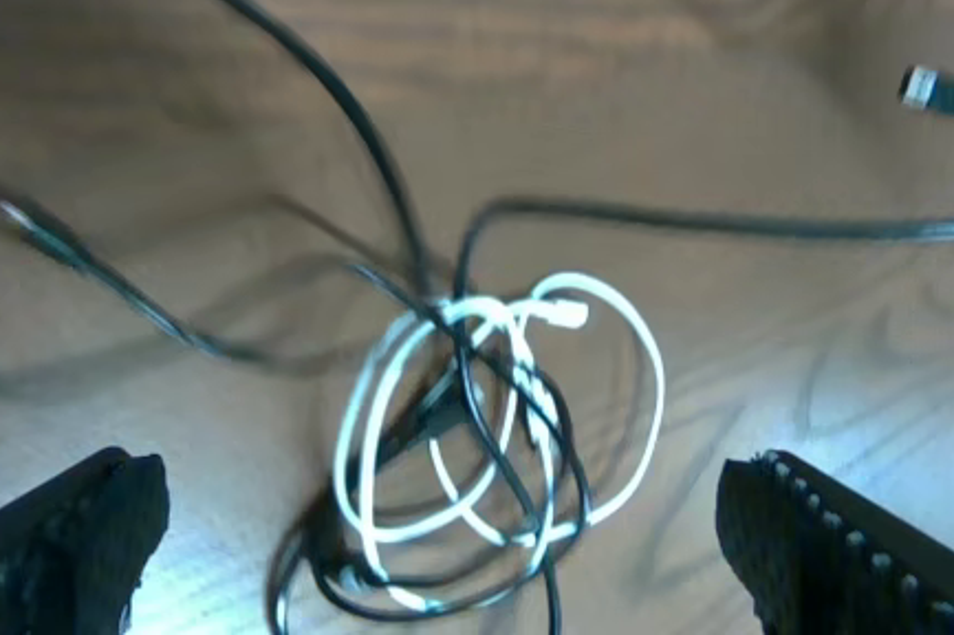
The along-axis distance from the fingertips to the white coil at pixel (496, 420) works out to fifteen centimetres.
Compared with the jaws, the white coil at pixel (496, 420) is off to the right.
